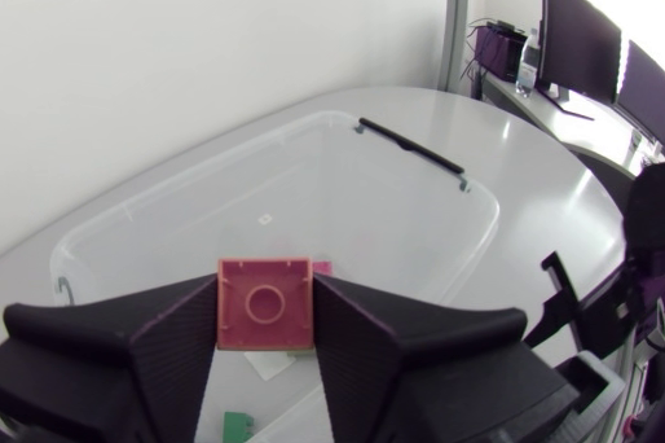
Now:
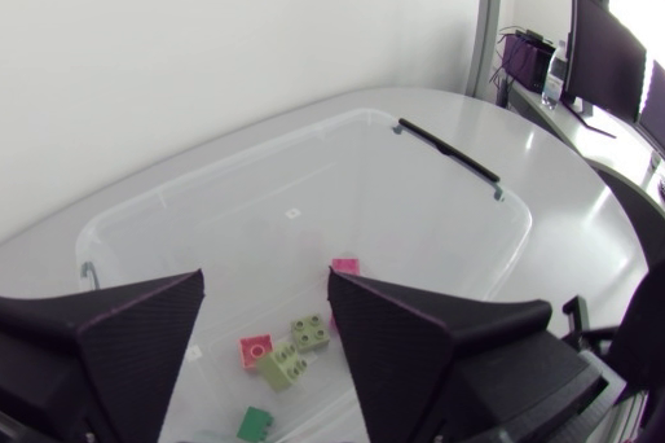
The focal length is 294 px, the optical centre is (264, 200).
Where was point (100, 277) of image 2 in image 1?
[74, 291]
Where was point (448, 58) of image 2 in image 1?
[420, 55]
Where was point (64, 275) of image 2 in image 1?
[41, 291]
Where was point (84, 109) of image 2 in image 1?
[58, 127]
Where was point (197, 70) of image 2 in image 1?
[166, 82]
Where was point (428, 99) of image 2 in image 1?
[400, 96]
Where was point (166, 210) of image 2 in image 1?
[133, 223]
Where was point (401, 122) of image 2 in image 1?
[362, 121]
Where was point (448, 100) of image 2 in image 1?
[420, 96]
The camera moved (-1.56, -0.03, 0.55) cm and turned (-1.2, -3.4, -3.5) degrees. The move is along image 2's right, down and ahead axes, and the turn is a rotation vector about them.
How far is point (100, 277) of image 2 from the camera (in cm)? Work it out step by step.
Match in image 1: (74, 291)
Lens distortion: too large to triangulate
Depth by eye ≈ 16.7 cm
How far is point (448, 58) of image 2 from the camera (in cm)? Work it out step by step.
Match in image 1: (420, 55)
Lens distortion: too large to triangulate
Depth by eye ≈ 92.8 cm
